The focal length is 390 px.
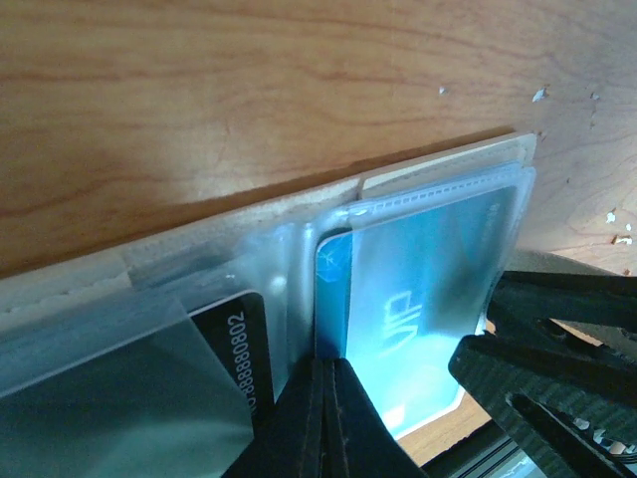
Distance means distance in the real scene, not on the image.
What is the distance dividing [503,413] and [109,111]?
10.3 cm

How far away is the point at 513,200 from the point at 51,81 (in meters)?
0.092

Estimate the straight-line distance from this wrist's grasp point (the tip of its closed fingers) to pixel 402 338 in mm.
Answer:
24

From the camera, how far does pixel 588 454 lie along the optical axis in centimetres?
9.1

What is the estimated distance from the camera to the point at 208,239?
0.201ft

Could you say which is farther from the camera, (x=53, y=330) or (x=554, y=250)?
(x=554, y=250)

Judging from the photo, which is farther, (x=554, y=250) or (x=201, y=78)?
(x=554, y=250)

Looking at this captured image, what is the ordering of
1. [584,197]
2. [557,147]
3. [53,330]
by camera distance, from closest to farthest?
[53,330] → [557,147] → [584,197]

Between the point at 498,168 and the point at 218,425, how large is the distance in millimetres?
81

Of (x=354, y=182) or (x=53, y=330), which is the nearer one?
(x=53, y=330)

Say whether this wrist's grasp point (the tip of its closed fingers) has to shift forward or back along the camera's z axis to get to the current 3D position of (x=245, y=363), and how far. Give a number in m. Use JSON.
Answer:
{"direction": "back", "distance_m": 0.029}

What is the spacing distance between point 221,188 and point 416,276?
0.051 m

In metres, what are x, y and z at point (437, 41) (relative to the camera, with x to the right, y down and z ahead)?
(0.023, -0.037, 0.073)

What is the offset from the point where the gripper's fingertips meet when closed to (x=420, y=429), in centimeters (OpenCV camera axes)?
(4.4, 4.6, 7.0)

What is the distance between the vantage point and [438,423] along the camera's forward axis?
174 mm

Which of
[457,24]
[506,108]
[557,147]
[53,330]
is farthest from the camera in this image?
[557,147]

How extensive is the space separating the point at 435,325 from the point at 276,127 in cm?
7.0

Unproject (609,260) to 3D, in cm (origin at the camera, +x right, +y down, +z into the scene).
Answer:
(15.7, 1.1, 20.5)

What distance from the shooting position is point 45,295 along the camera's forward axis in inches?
1.96

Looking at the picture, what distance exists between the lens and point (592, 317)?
98 millimetres

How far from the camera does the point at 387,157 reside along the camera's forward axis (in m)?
0.080

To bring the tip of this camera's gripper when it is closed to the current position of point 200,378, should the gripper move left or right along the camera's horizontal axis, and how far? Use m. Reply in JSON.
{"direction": "left", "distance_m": 0.020}

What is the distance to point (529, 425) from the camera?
0.090 metres

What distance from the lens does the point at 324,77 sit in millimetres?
63

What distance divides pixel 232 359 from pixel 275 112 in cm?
4.1

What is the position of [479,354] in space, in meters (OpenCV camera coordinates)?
(0.038, 0.027, 0.090)

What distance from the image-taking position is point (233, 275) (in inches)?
2.48
